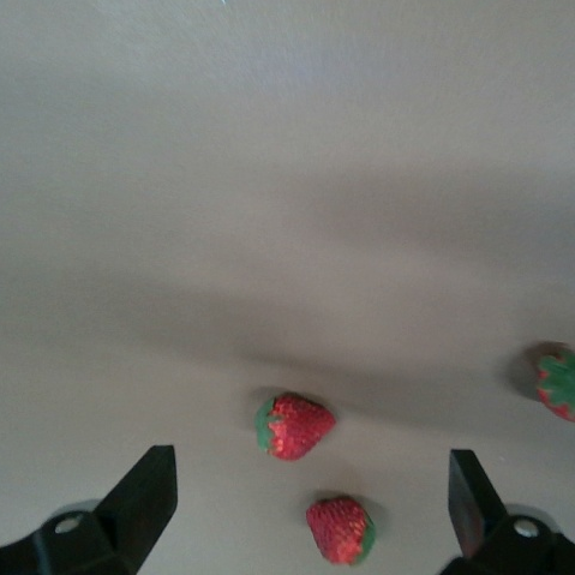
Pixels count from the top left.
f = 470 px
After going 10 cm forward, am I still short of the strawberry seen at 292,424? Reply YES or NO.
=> NO
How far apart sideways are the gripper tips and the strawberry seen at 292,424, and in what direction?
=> Just about 1.6 cm left.
